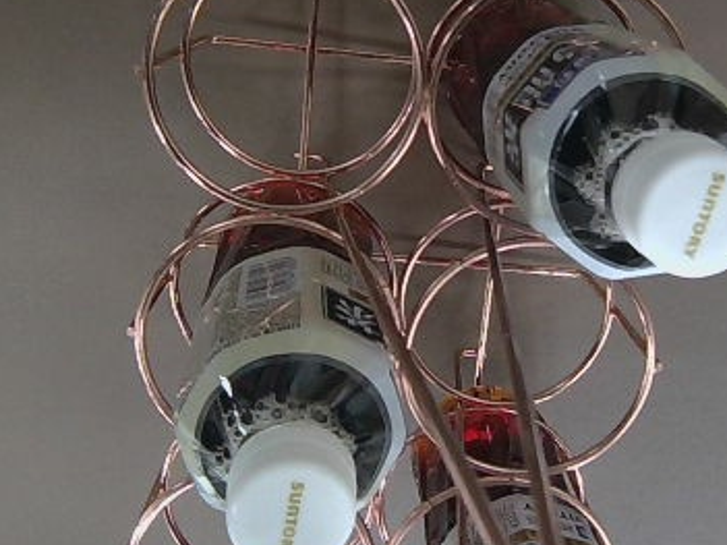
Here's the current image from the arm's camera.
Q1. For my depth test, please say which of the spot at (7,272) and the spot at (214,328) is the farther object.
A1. The spot at (7,272).

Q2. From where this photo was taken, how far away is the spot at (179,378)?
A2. 48.0 cm.

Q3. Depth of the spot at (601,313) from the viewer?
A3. 44.3 cm.

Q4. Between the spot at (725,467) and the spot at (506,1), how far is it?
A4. 25.0 cm.

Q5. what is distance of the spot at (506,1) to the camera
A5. 39.1 cm.

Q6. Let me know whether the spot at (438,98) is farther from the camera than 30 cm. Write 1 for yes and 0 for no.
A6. 1

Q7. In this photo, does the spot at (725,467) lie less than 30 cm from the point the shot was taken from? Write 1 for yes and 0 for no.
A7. 0

